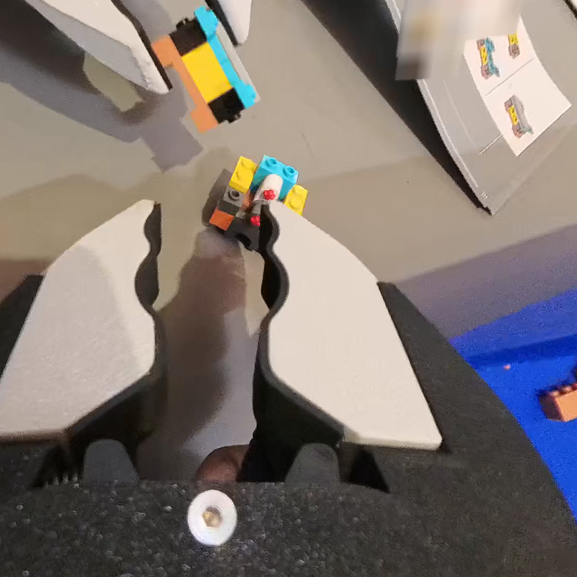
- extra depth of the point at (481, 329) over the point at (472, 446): 11.2 centimeters.
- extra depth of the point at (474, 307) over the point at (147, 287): 12.3 centimeters.
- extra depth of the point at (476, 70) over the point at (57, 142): 9.0 centimeters.
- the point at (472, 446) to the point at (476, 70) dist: 23.5 centimeters.
